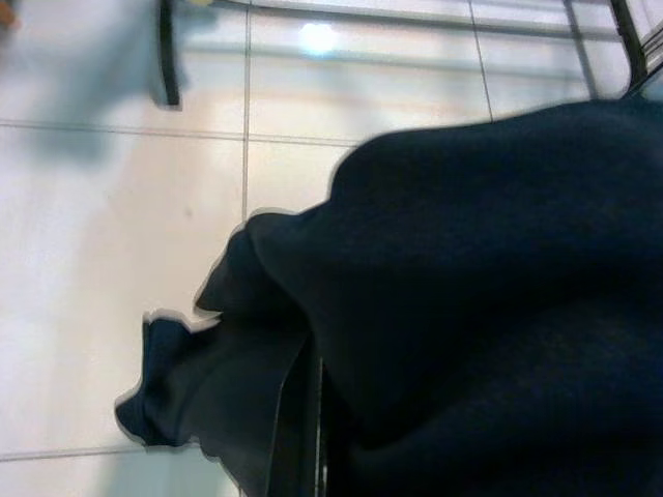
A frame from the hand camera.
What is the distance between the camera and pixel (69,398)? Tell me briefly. Looks like 0.632 m.
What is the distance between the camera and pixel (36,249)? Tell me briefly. Looks like 0.689 m.
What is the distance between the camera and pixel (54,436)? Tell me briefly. Looks like 0.613 m.
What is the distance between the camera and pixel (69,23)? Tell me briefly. Looks like 0.834 m.
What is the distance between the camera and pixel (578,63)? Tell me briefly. Looks like 1.018 m.
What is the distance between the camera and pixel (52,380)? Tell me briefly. Looks like 0.634 m.
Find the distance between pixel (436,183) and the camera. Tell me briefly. About 0.061 m from the camera.
